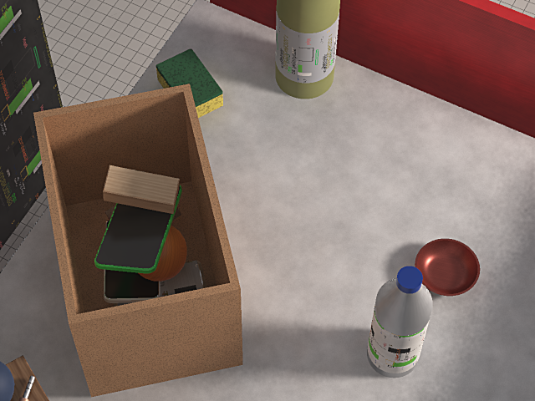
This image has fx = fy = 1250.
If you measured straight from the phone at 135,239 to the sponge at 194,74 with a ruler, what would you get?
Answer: About 0.37 m.
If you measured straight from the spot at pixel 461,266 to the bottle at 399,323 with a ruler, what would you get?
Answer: About 0.24 m.
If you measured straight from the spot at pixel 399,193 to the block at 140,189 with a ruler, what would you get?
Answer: About 0.40 m.
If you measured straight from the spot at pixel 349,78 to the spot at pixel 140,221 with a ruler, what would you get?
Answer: About 0.46 m.
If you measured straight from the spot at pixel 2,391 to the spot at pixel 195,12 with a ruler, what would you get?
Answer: About 0.74 m.
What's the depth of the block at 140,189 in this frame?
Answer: About 1.56 m.
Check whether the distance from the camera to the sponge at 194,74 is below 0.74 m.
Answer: No.
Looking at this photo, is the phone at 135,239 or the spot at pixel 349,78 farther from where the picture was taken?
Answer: The spot at pixel 349,78.
